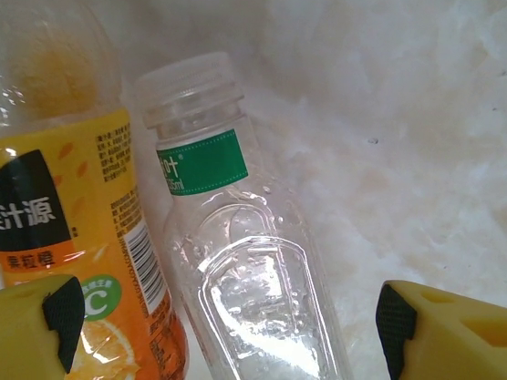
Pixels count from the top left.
(1) If a hook dragged the orange-juice bottle at (36, 125) horizontally until it reached the nearer side edge of the picture, would it move right or left?
Solution: Left.
(2) In a 180-degree rotated copy of this photo, is the gripper to the right of the orange-juice bottle at (36, 125)?
Solution: No.
